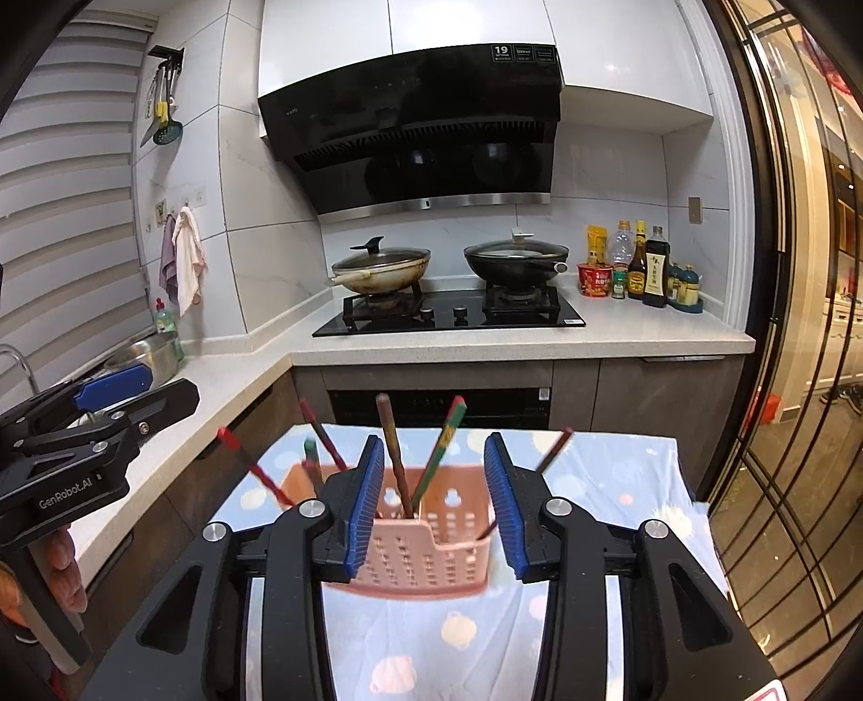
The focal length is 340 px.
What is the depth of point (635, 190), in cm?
100.8
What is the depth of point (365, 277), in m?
0.92
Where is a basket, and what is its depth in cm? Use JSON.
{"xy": [432, 556], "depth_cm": 25.3}
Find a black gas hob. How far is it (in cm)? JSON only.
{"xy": [492, 308], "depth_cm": 95.4}
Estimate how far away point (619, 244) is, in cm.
105.4
